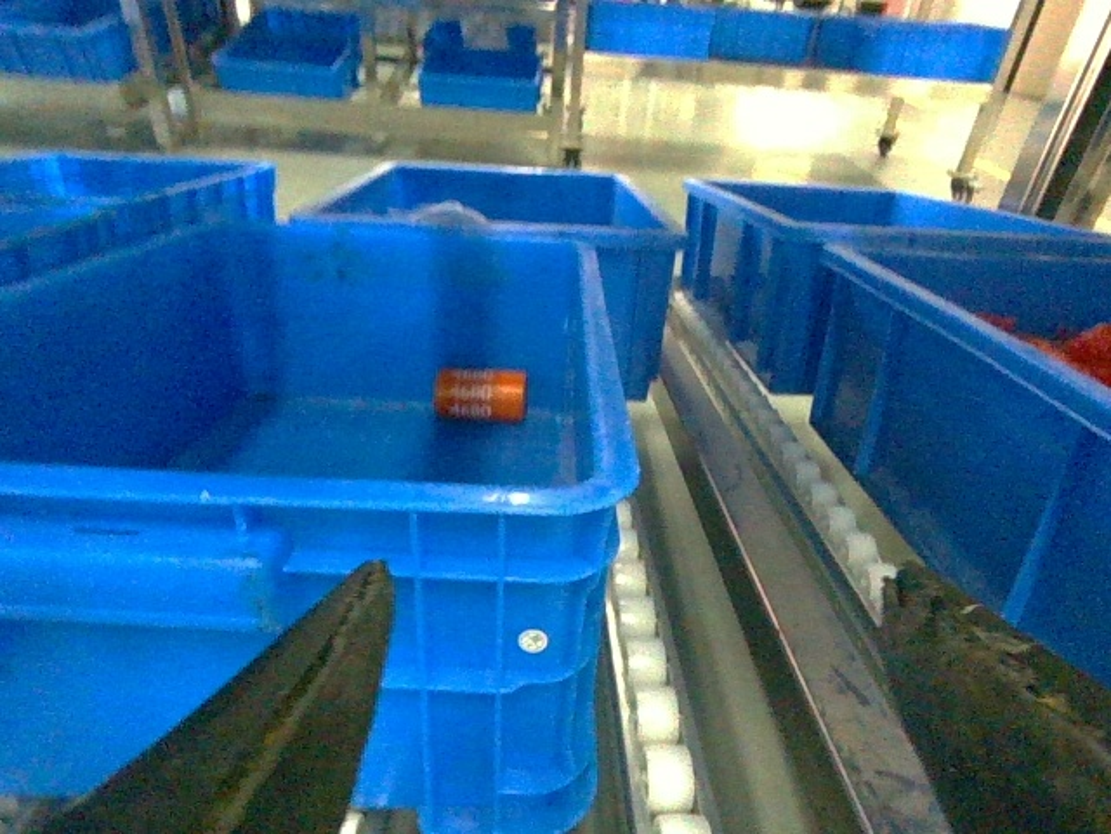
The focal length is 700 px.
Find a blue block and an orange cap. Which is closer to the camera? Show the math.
Blue block: at (757, 235), depth ≈ 73.0 cm
Orange cap: at (469, 391), depth ≈ 59.5 cm
Compare the depths: 59.5 < 73.0
Closer: orange cap
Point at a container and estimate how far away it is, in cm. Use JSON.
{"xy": [596, 209], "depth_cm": 98.9}
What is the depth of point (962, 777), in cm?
8.2
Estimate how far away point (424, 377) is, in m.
0.627
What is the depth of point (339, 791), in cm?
8.2
